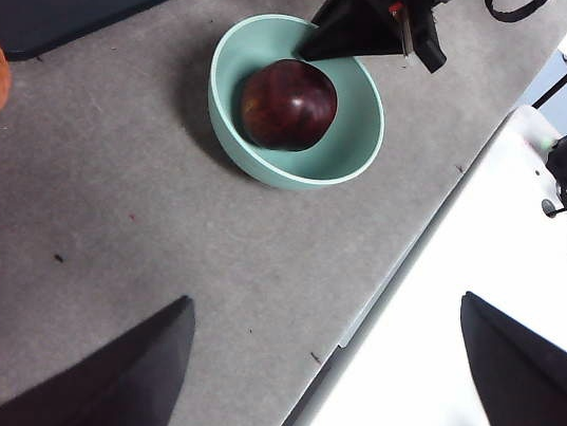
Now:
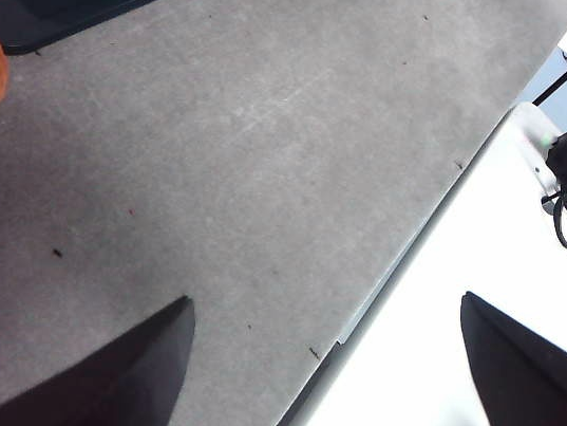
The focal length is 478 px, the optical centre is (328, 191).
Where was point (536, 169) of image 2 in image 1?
[537, 172]
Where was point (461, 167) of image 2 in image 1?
[462, 170]
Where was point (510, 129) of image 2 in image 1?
[510, 132]
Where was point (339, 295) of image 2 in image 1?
[340, 299]
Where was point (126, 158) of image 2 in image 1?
[127, 162]
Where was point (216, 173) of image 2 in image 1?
[217, 178]
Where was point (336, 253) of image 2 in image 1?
[337, 257]
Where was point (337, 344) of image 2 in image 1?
[338, 348]
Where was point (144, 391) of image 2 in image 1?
on the gripper
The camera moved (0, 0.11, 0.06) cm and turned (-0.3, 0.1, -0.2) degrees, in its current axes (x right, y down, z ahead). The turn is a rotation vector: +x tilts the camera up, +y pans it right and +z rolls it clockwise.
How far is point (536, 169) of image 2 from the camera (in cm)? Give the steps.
Match in image 1: (537, 172)
Lens distortion: small
Corrected for the turn = (537, 172) rotated by (0.3, -0.1, 0.2) degrees = (536, 170)
Disparity in y = 170 - 169 = 1 px, too small to triangulate
Estimated depth ≈ 48.0 cm
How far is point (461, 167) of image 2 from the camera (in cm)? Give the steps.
Match in image 1: (462, 170)
Lens distortion: small
Corrected for the turn = (462, 170) rotated by (0.3, -0.1, 0.2) degrees = (461, 168)
Disparity in y = 168 - 167 = 1 px, too small to triangulate
Estimated depth ≈ 43.1 cm
